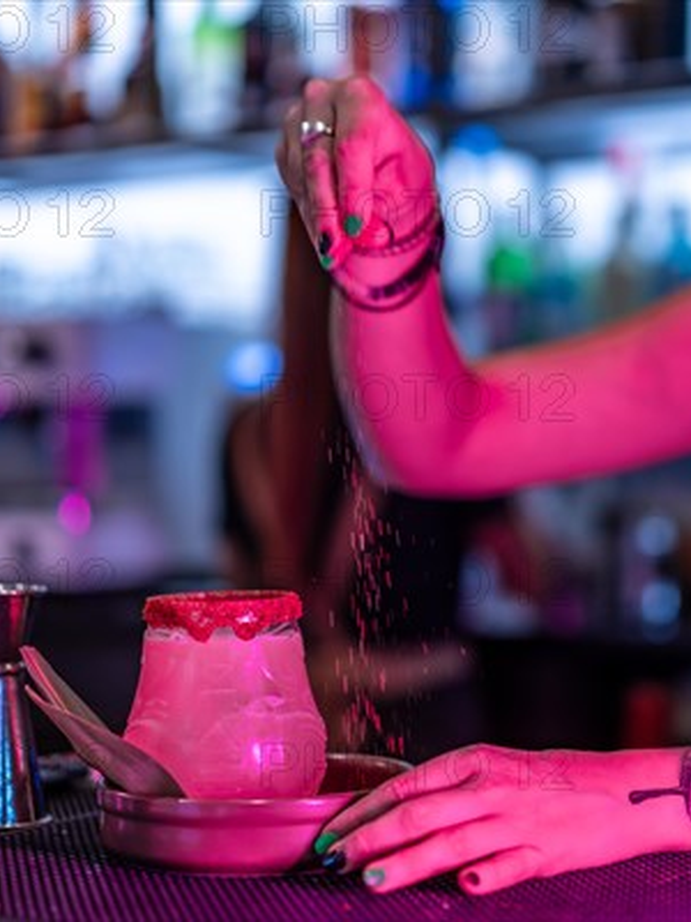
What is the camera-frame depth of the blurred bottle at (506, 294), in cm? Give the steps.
Edge pixels: (507, 239), (505, 348)
Physical span parallel to the image plane ≈ 22.9 cm
Span in pixels = sqrt((507 - 505)^2 + (348 - 239)^2) = 109 px
Focal length ≈ 1790 px
Depth = focal length * physical span / span in pixels = 1790 * 22.9 / 109 = 376.1 cm
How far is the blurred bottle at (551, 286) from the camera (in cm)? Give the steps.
Edge pixels: (553, 232), (553, 339)
Physical span parallel to the image plane ≈ 22.3 cm
Span in pixels = 339 - 232 = 107 px
Depth = focal length * physical span / span in pixels = 1790 * 22.3 / 107 = 373.1 cm
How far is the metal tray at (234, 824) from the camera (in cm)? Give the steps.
Edge pixels: (96, 809), (409, 765)
Physical span parallel to the image plane ≈ 18.4 cm
Span in pixels = sqrt((409 - 96)^2 + (809 - 765)^2) = 316 px
Depth = focal length * physical span / span in pixels = 1790 * 18.4 / 316 = 104.2 cm
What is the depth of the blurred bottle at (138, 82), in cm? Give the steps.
Edge pixels: (147, 0), (156, 137)
Physical span parallel to the image plane ≈ 33.0 cm
Span in pixels = sqrt((156 - 147)^2 + (137 - 0)^2) = 137 px
Depth = focal length * physical span / span in pixels = 1790 * 33.0 / 137 = 431.2 cm
